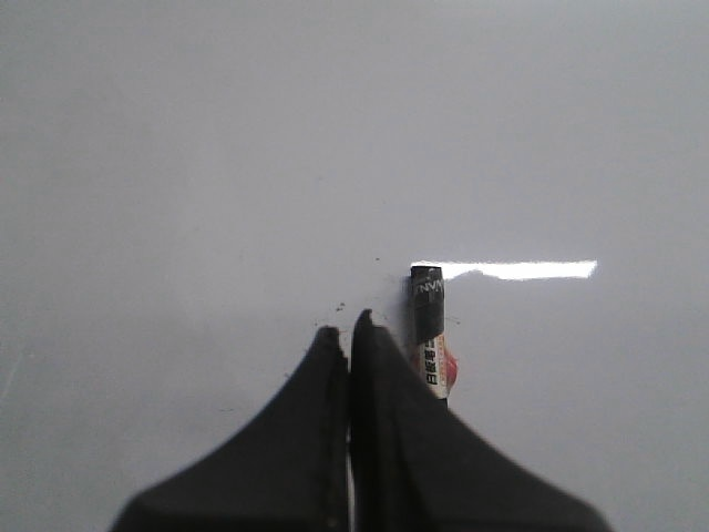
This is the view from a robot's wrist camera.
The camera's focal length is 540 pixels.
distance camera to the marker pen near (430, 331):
34.5cm
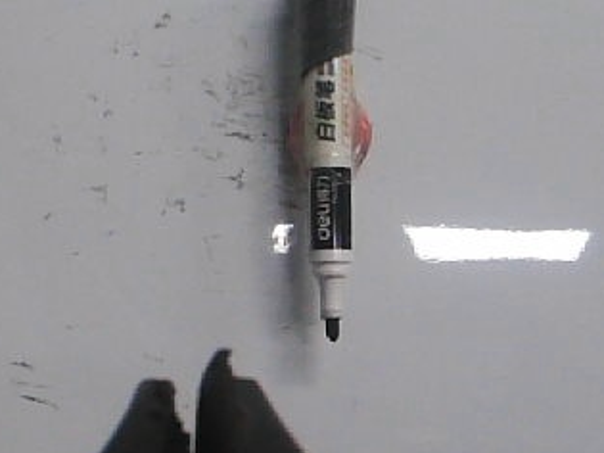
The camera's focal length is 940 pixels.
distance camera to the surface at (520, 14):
36.0cm
